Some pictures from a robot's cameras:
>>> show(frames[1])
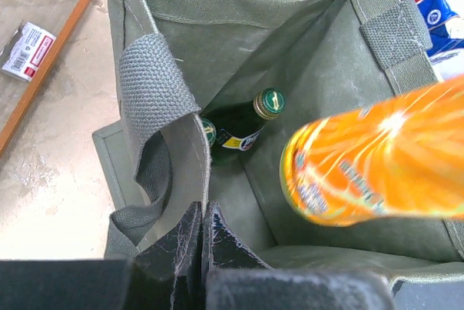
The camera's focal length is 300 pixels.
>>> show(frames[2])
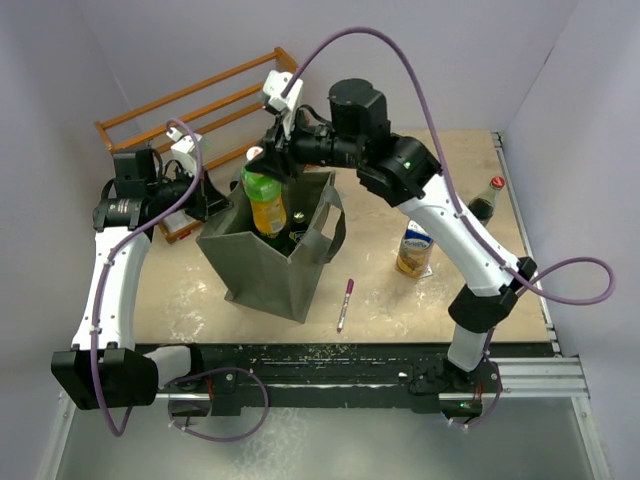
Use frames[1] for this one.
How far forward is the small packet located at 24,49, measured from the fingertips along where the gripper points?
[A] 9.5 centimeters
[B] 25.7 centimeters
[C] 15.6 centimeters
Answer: B
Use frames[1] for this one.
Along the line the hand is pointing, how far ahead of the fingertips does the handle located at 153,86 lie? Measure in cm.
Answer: 2.7 centimeters.
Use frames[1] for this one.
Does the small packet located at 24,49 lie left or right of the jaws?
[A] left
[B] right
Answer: A
